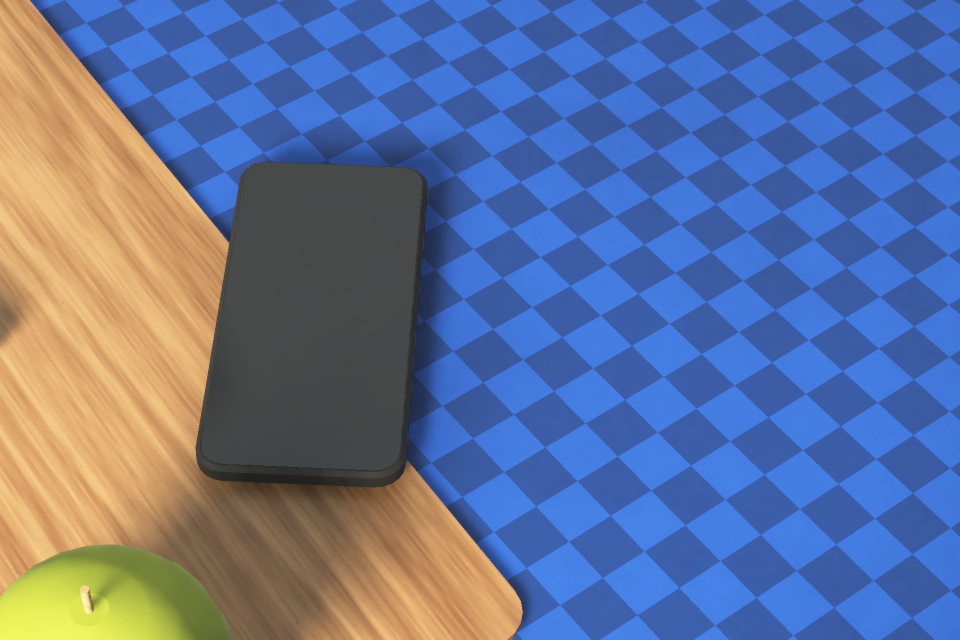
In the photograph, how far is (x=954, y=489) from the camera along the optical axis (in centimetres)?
69.1

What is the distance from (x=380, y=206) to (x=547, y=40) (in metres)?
0.123

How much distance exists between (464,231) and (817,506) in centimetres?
17.1

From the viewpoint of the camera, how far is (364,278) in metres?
0.734

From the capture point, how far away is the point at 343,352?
71.1 cm

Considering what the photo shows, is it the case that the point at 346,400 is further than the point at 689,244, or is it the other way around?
the point at 689,244

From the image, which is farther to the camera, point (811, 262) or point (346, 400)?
point (811, 262)

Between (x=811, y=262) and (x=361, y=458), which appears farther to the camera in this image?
(x=811, y=262)

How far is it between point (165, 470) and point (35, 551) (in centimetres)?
5.1

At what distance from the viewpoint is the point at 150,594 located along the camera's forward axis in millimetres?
576

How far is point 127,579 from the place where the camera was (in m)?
0.578

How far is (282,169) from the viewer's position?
769 millimetres

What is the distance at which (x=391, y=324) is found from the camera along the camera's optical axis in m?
0.720

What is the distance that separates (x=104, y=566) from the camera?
581 mm

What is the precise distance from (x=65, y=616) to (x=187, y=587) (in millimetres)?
37

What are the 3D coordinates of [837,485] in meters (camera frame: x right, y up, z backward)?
(0.120, -0.056, -0.691)

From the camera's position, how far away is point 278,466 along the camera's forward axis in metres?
0.679

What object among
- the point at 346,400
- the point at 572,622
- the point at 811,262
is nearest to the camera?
the point at 572,622

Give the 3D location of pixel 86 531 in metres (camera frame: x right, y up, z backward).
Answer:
(-0.128, -0.069, -0.671)

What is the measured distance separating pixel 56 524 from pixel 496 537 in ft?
0.471

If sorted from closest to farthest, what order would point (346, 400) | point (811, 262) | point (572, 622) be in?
point (572, 622), point (346, 400), point (811, 262)

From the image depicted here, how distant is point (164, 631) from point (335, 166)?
0.248 metres

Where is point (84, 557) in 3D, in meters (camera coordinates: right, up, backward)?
(-0.113, -0.068, -0.586)
